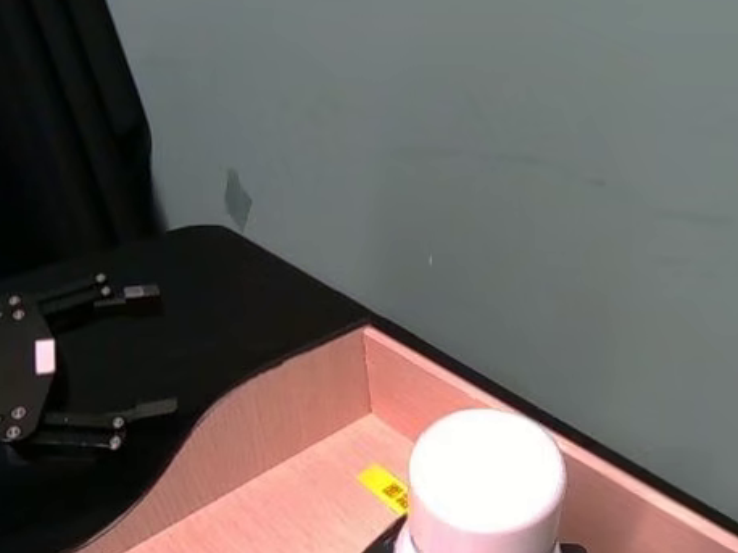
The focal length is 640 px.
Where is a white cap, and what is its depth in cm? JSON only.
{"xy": [487, 469], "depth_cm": 13.0}
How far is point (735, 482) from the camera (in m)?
0.39
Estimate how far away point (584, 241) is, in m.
0.40
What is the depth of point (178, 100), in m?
0.75
